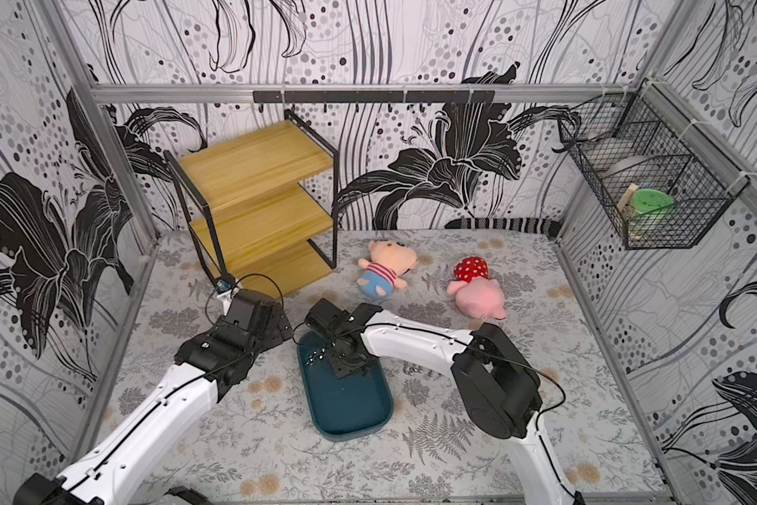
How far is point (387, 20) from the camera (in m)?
0.845
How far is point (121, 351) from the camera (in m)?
1.024
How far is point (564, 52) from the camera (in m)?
0.894
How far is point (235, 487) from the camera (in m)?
0.816
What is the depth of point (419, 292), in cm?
109.8
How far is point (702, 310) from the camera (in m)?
0.801
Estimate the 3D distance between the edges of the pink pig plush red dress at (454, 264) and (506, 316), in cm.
18.5
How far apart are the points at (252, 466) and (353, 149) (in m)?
0.753
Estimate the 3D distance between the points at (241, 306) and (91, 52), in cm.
67.5
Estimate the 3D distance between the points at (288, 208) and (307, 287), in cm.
21.0
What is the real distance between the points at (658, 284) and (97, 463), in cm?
105.0
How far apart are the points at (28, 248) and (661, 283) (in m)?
1.241
